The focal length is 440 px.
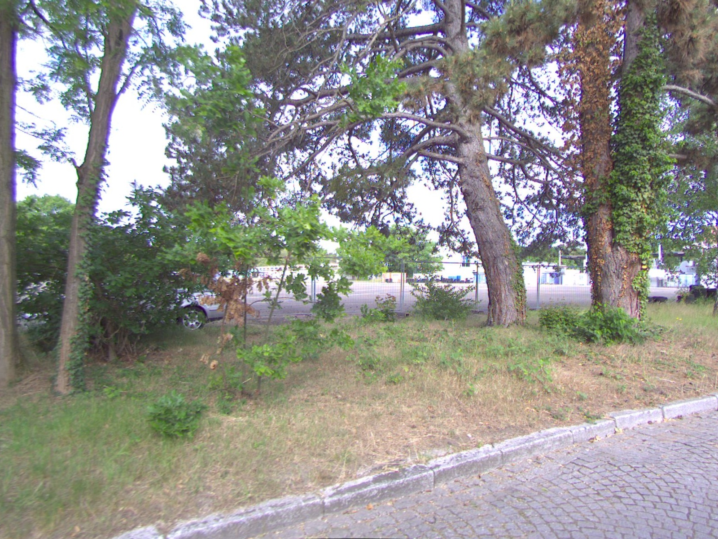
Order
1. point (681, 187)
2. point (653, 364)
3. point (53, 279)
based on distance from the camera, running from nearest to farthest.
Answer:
point (653, 364) → point (53, 279) → point (681, 187)

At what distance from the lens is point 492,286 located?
389 inches

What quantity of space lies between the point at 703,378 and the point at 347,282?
5.41m

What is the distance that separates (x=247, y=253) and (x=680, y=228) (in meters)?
16.9

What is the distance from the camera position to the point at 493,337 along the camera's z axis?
7702 millimetres

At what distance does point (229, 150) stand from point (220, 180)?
4.08 meters

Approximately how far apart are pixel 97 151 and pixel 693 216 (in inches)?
731

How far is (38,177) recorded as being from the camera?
810 centimetres

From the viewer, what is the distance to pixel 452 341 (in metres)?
7.79

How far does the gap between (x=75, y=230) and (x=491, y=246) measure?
7.87 m

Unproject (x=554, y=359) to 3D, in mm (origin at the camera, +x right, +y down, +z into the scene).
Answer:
(2867, 1268, 6479)

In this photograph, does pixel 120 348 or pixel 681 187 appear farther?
pixel 681 187

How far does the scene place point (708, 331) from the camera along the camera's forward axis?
916 centimetres

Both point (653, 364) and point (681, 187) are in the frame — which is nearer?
point (653, 364)

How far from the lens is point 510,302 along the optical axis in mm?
9792

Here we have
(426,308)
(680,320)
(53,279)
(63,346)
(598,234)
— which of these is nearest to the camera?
(63,346)

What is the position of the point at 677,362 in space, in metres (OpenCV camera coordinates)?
(4.82, 1.35, 6.69)

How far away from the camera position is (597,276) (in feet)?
28.2

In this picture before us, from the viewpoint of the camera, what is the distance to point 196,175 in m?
6.88

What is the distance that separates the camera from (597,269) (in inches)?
338

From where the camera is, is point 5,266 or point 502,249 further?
point 502,249

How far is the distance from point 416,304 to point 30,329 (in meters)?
9.08

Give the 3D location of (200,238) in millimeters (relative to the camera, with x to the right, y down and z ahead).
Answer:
(-1496, -279, 4168)
